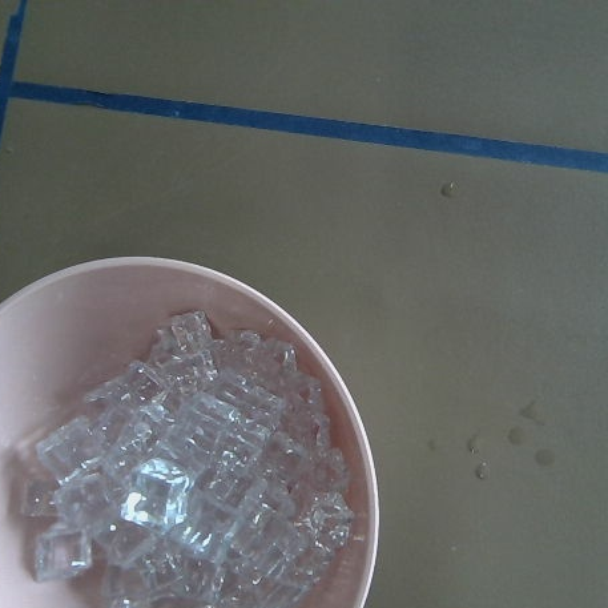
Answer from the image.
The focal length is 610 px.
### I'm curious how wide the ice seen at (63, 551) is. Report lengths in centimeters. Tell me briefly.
To grasp the ice seen at (63, 551), the gripper must open about 3 centimetres.

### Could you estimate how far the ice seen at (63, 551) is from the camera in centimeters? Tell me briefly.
Along the camera's viewing axis, the ice seen at (63, 551) is 31 centimetres out.

